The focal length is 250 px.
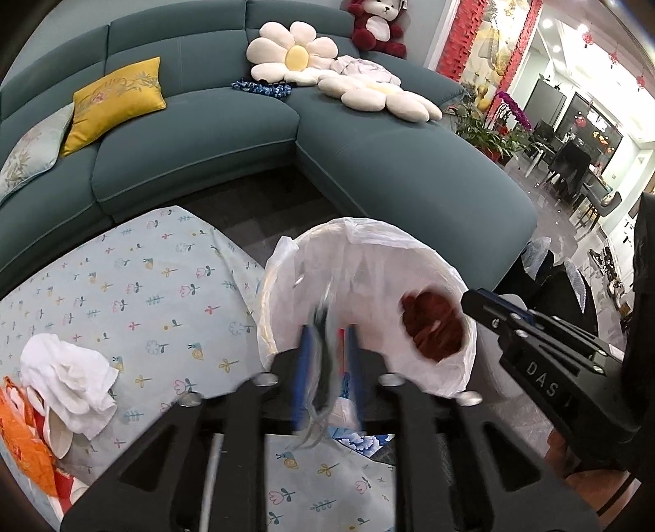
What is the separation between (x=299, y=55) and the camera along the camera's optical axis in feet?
3.087

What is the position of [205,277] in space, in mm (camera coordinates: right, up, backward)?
(-144, -13, -271)

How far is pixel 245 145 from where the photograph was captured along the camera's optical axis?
69.1 cm

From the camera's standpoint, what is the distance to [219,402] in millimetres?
70

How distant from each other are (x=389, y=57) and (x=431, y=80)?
13.87 inches

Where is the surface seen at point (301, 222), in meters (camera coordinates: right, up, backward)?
(-0.105, 0.175, -0.998)

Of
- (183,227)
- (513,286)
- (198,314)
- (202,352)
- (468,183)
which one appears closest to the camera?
(202,352)

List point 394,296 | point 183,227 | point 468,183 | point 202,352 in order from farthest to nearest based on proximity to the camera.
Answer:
point 468,183
point 394,296
point 183,227
point 202,352

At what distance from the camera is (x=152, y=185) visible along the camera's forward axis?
0.577 metres

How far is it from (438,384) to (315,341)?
0.219 m

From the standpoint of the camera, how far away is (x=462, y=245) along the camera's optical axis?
0.494m

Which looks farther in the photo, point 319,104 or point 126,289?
point 319,104

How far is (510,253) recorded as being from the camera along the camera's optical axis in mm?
571

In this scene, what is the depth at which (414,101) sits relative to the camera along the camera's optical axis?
0.726 meters

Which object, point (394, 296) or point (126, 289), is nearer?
point (126, 289)

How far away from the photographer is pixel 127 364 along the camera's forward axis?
0.617 feet

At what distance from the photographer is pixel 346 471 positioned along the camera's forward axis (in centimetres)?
17.6

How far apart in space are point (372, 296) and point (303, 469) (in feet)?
0.941

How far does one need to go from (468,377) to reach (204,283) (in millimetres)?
315

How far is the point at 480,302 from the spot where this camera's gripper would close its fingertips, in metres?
0.104

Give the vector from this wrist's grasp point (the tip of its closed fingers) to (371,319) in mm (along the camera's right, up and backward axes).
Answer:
(77, -61, -313)

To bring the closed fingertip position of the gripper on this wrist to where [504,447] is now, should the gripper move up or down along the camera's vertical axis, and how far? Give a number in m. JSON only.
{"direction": "down", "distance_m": 0.016}

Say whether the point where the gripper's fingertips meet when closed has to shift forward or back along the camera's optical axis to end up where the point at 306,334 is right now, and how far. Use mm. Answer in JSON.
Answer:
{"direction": "back", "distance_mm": 19}

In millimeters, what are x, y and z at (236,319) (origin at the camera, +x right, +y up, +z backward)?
(-96, -56, -250)

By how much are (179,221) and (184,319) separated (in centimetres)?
15.7

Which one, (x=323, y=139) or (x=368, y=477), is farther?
(x=323, y=139)

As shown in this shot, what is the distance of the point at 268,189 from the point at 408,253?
35.05 inches
